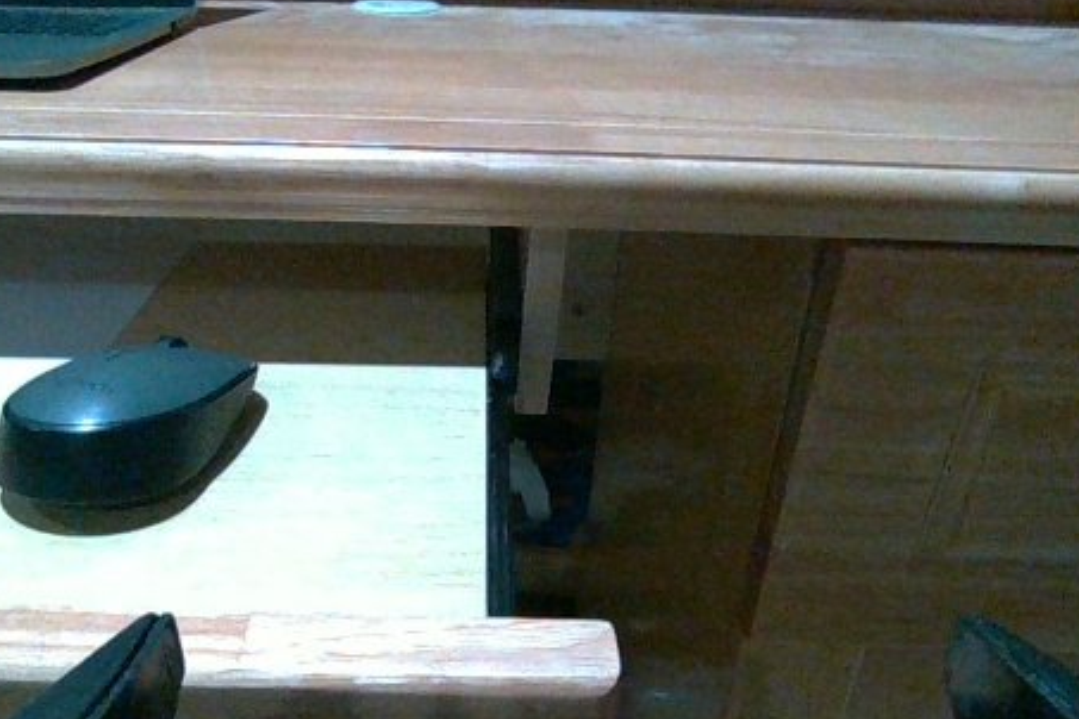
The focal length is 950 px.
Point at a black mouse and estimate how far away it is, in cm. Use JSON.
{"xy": [122, 424], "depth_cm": 26.2}
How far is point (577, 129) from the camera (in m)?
0.357
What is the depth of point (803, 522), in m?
0.407
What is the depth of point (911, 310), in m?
0.352
